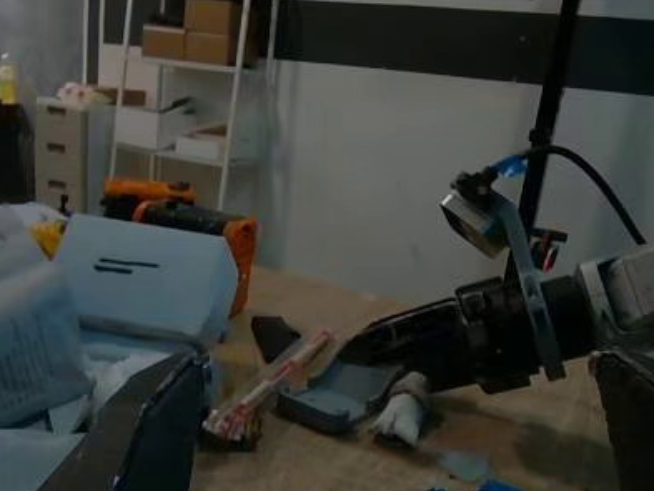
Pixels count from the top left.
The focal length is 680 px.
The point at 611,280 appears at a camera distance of 37 cm.
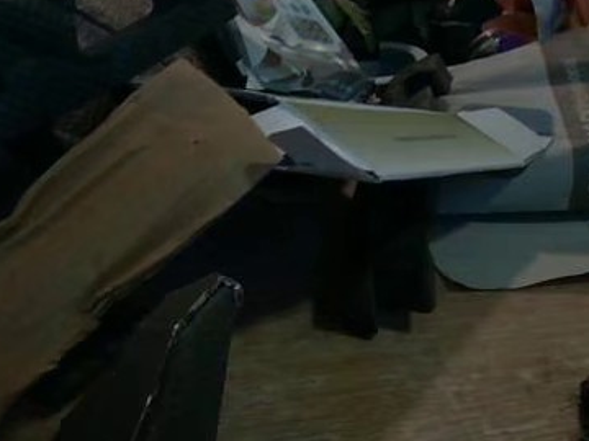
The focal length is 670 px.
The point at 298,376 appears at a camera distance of 20 cm.
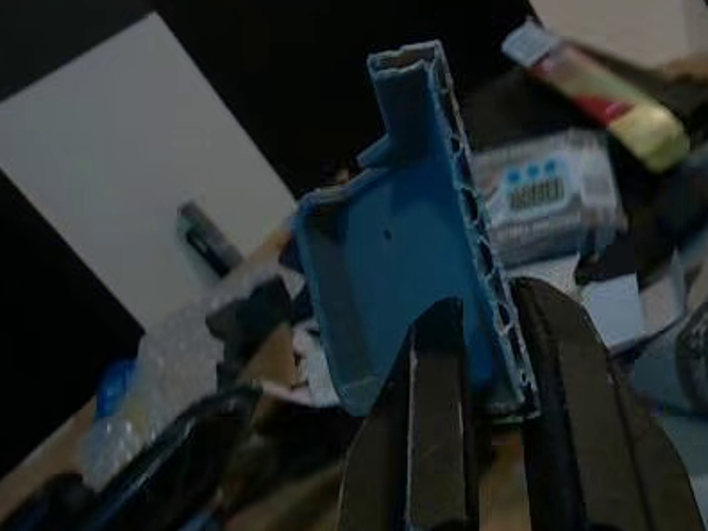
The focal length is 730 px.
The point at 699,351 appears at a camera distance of 21 cm.
